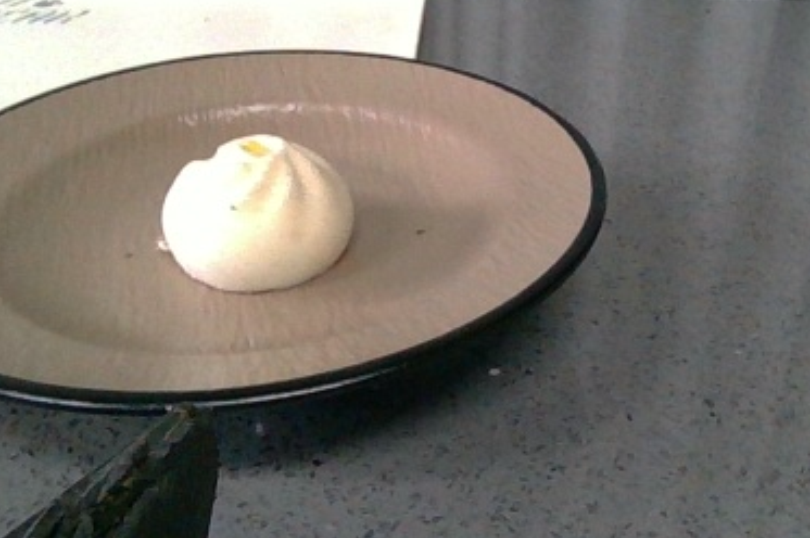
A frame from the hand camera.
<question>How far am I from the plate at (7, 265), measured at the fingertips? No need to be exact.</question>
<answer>That's about 22 cm.</answer>
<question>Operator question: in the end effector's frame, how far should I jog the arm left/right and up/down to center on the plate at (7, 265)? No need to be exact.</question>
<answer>It's 15 cm left and 7 cm down.</answer>
